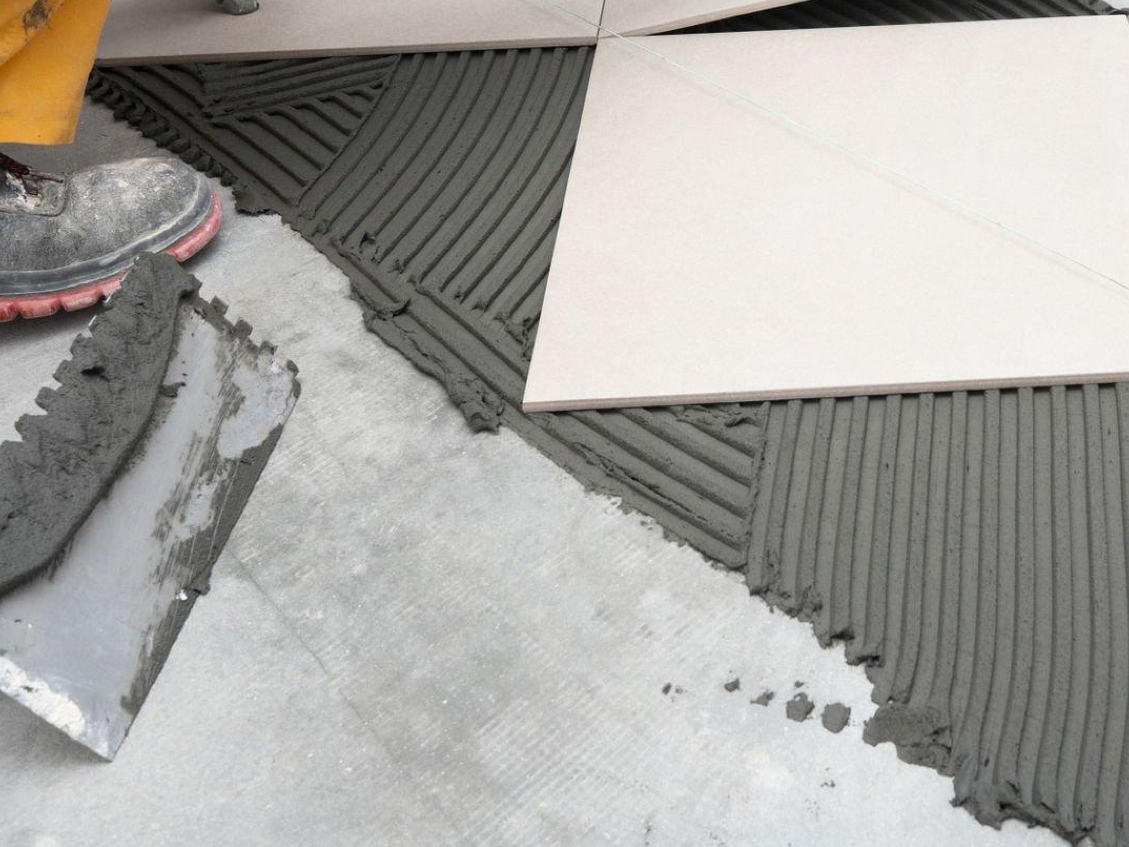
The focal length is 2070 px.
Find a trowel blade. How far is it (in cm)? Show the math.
Pixel: (139, 544)
Endpoints: (40, 716), (255, 346)
Size in pixels = sqrt((255 - 40)^2 + (716 - 346)^2) = 428 px
Actual size: about 24.1 cm
Depth = focal length * actual size / size in pixels = 2070 * 24.1 / 428 = 116.6 cm
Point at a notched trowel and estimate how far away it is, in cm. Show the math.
Pixel: (104, 510)
Endpoints: (1, 686), (221, 307)
Size in pixels = sqrt((221 - 1)^2 + (686 - 307)^2) = 438 px
Actual size: about 24.6 cm
Depth = focal length * actual size / size in pixels = 2070 * 24.6 / 438 = 116.3 cm
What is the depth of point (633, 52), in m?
1.512
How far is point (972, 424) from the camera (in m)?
1.221
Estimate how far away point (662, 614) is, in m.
1.154
